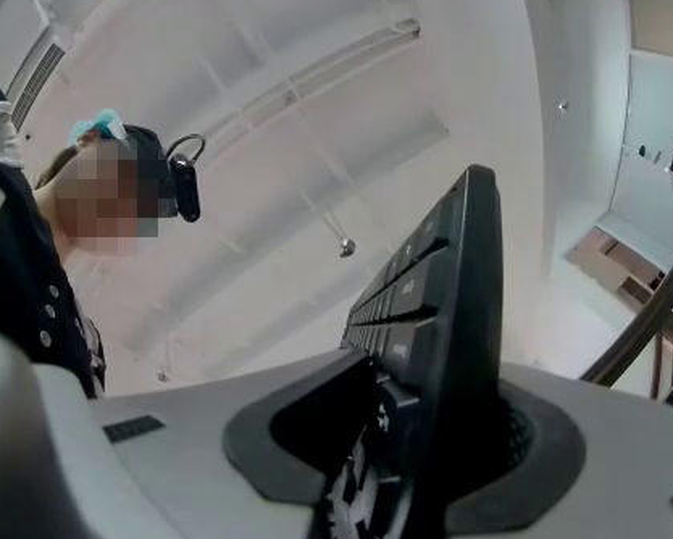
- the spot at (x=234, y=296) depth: 135 in.
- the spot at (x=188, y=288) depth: 128 in.
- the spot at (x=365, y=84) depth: 81 in.
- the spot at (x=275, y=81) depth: 75 in.
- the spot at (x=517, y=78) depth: 42 in.
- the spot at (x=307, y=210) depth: 114 in.
